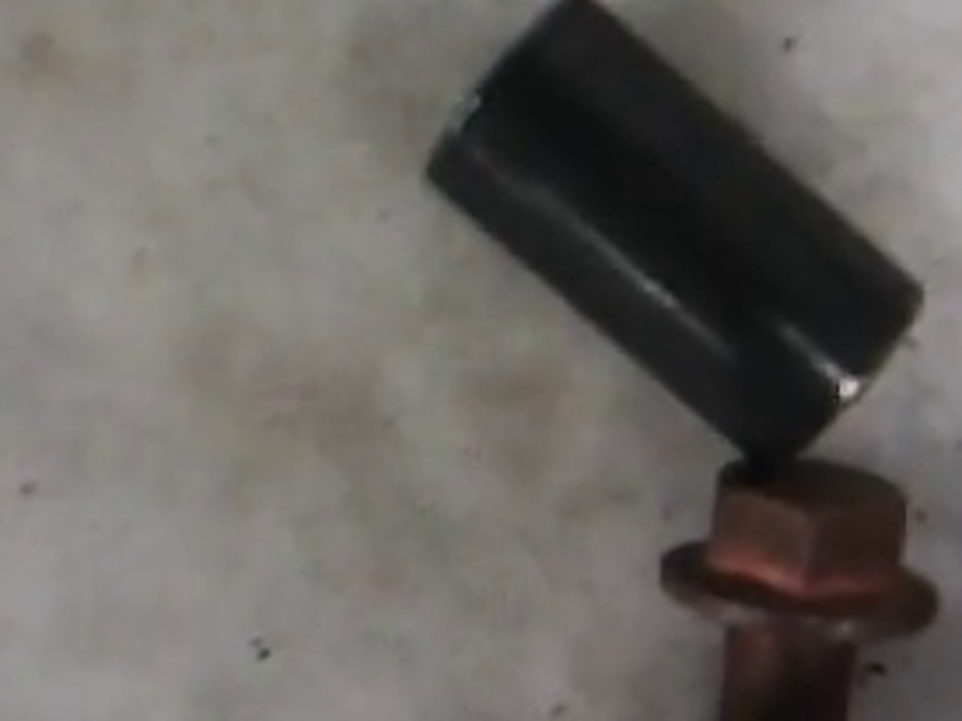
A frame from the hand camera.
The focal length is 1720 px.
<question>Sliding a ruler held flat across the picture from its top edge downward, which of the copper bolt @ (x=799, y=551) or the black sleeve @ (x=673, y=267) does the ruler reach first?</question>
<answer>the black sleeve</answer>
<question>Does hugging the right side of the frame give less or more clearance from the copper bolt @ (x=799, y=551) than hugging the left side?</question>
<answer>less</answer>
